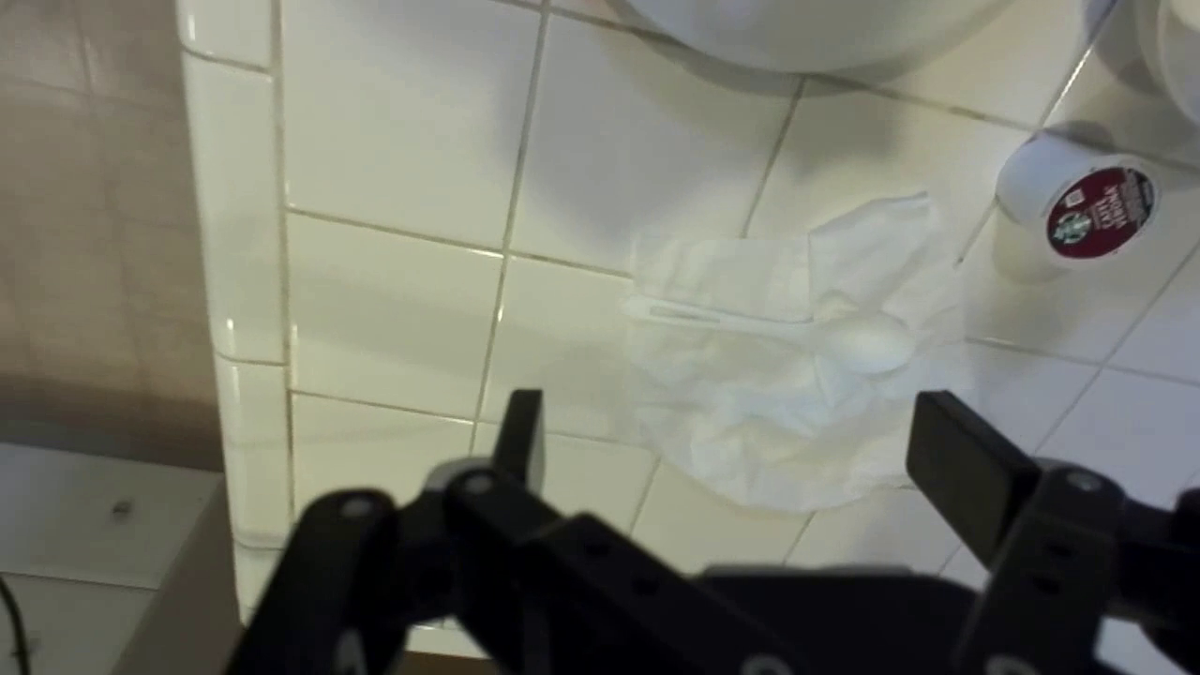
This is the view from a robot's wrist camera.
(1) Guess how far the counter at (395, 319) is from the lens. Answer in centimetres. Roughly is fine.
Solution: 35
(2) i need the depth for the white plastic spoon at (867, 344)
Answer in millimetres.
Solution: 364
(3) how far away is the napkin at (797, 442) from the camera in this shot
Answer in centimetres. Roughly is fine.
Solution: 41
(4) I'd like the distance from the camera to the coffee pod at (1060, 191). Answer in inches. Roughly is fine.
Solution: 11
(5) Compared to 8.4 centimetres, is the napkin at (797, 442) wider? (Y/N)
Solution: Y
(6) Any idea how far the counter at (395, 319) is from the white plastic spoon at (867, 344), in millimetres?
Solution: 247
